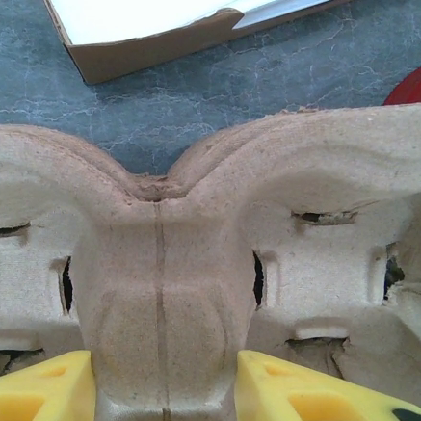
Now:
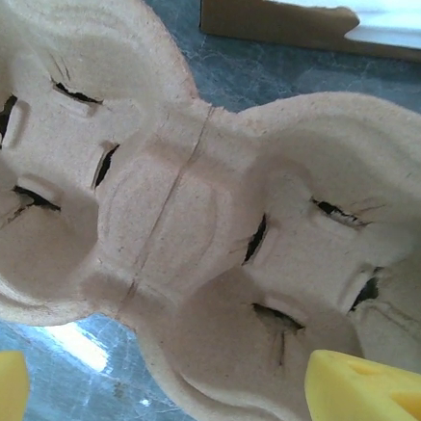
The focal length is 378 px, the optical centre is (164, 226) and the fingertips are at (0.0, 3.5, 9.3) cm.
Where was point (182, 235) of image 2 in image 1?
[193, 349]
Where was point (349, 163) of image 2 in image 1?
[325, 184]
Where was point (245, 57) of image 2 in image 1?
[144, 88]
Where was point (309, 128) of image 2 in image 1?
[271, 176]
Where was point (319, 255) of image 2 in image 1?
[327, 263]
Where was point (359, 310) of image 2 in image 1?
[393, 296]
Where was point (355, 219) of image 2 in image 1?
[344, 213]
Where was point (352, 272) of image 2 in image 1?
[366, 263]
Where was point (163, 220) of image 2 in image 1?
[164, 344]
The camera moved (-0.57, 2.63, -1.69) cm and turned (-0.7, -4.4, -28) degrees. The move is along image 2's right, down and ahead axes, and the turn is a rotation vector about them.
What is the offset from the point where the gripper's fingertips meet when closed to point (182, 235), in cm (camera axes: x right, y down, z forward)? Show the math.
In image 1: (193, 349)
Lens distortion: small
Corrected for the turn = (193, 349) rotated by (0.7, 4.4, 28) degrees = (161, 351)
Disparity in y = 351 − 235 = 116 px
Pixels from centre = 351 − 226 = 125 px
Depth = (focal length × move down − pixels from centre × move ahead) ÷ disparity = (378 × 2.63 − 125 × (-1.69)) ÷ 116 = (994.14 − (-211.25)) ÷ 116 = 1205.39 ÷ 116 = 10.4 cm
Right of the camera = (x − centre x) × depth ÷ focal length = (182 − 164) × 10.4 ÷ 378 = 0.5 cm
Down from the camera = (y − centre y) × depth ÷ focal length = (235 − 226) × 10.4 ÷ 378 = 0.2 cm
From the fingertips = (right, down, depth) − fingertips = (0.5, 0.2, 10.4) − (0.0, 3.5, 9.3) = (0.5, -3.3, 1.1) cm
If I closed now, would that point be between the fingertips? no
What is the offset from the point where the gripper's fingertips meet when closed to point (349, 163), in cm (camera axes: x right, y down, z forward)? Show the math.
In image 1: (325, 184)
Lens distortion: small
Corrected for the turn = (325, 184) rotated by (0.7, 4.4, 28) degrees = (362, 269)
Disparity in y = 269 − 163 = 106 px
Pixels from centre = 269 − 226 = 43 px
Depth = (focal length × move down − pixels from centre × move ahead) ÷ disparity = (378 × 2.63 − 43 × (-1.69)) ÷ 106 = (994.14 − (-72.67)) ÷ 106 = 1066.81 ÷ 106 = 10.1 cm
Right of the camera = (x − centre x) × depth ÷ focal length = (349 − 164) × 10.1 ÷ 378 = 4.9 cm
Down from the camera = (y − centre y) × depth ÷ focal length = (163 − 226) × 10.1 ÷ 378 = -1.7 cm
From the fingertips = (right, down, depth) − fingertips = (4.9, -1.7, 10.1) − (0.0, 3.5, 9.3) = (4.9, -5.2, 0.8) cm
If I closed now, would that point be between the fingertips? no
